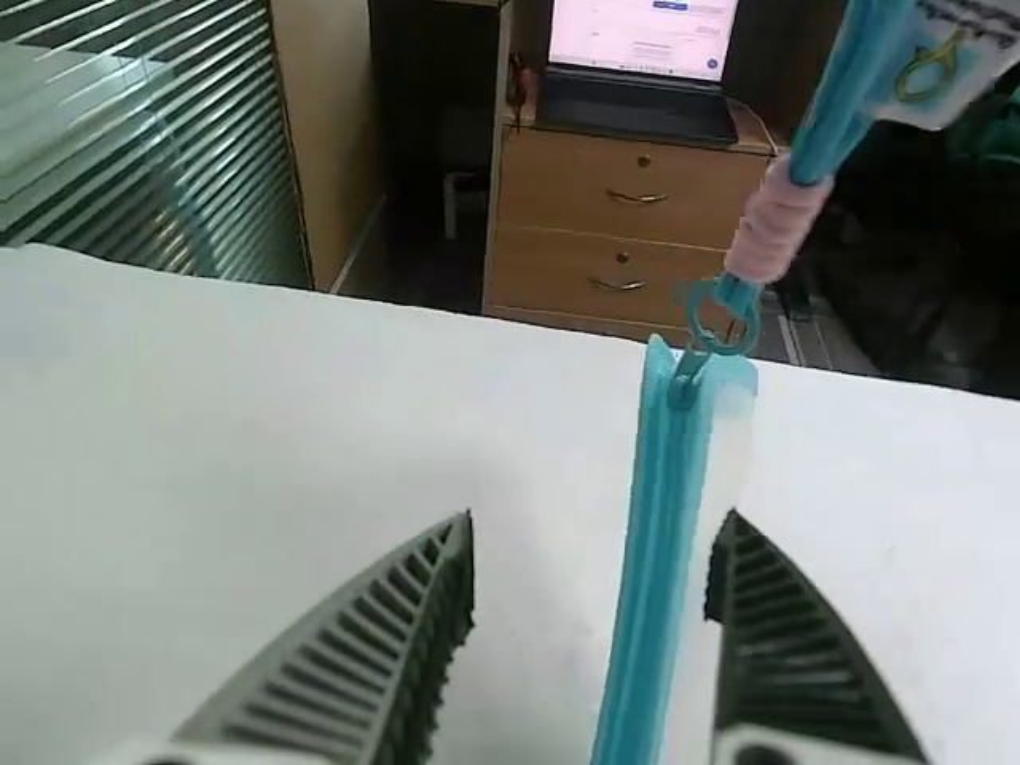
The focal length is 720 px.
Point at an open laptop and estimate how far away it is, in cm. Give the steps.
Pixel: (646, 47)
Opposite edges: (545, 73), (721, 73)
Size in the image = 721 − 545 = 176 px
Physical size ≈ 36.3 cm
Distance = focal length × physical size ÷ size in the image = 720 × 36.3 ÷ 176 = 148.5 cm
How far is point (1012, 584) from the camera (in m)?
0.46
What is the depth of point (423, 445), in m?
0.51
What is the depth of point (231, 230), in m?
1.15
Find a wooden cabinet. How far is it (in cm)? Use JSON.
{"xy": [630, 225], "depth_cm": 145.0}
